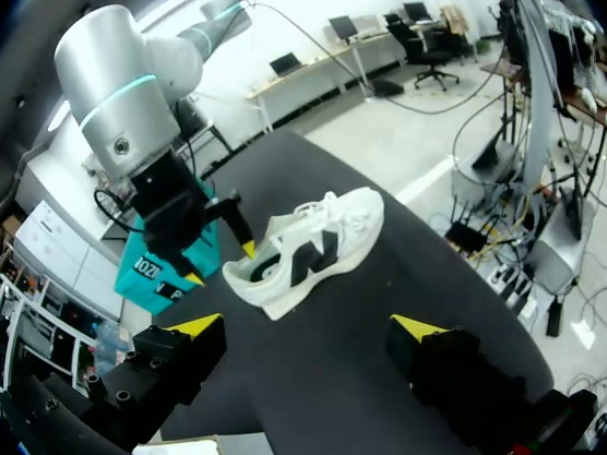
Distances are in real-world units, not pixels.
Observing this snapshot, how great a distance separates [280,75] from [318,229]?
2.77 meters

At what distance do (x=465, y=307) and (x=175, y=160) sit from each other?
0.40m

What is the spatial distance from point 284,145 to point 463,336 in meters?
0.83

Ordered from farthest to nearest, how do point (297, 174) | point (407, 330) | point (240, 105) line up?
point (240, 105) > point (297, 174) > point (407, 330)

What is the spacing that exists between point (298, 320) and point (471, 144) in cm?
187.4

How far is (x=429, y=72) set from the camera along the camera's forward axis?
212.6 cm

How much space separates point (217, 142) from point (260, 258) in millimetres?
3058

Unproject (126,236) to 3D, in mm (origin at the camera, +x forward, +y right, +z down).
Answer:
(2985, -2934, 132)

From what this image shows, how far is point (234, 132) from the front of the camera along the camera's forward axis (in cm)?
294.0

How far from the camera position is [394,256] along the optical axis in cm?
34.8

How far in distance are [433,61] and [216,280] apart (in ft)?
10.18

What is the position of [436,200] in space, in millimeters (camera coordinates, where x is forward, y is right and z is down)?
(1262, 825, -173)

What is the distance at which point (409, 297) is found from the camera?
29.5cm

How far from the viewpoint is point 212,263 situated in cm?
51.6

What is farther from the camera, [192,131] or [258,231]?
[192,131]

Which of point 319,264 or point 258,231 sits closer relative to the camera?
point 319,264

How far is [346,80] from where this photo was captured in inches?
120.34

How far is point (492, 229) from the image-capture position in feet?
2.72

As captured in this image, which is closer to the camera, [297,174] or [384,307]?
[384,307]

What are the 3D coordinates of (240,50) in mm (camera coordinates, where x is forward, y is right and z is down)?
(2269, -826, -2302)

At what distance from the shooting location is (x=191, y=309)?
487 millimetres

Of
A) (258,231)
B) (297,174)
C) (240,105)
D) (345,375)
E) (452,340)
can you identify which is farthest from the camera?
(240,105)

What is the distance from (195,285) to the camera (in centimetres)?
53.1
